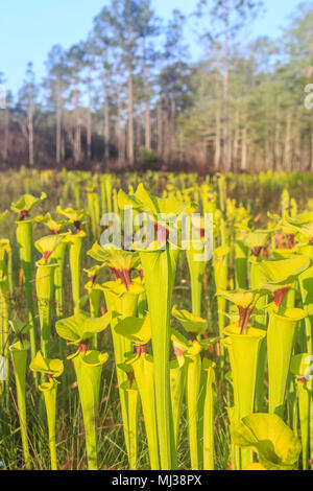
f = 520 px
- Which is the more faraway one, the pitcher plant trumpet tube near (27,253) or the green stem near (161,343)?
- The pitcher plant trumpet tube
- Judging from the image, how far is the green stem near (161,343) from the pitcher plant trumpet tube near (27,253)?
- 76.5 cm
